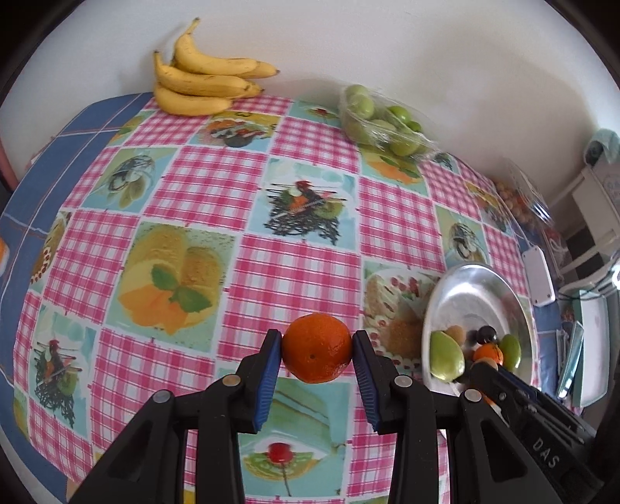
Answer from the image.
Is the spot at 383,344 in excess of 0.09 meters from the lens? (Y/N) Y.
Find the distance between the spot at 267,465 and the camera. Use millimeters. 147 millimeters.
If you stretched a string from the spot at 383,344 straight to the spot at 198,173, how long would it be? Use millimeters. 286 millimeters.
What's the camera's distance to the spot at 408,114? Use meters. 0.324 meters.
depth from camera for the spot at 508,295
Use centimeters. 26.0 centimeters.
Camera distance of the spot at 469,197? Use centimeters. 36.9 centimeters.
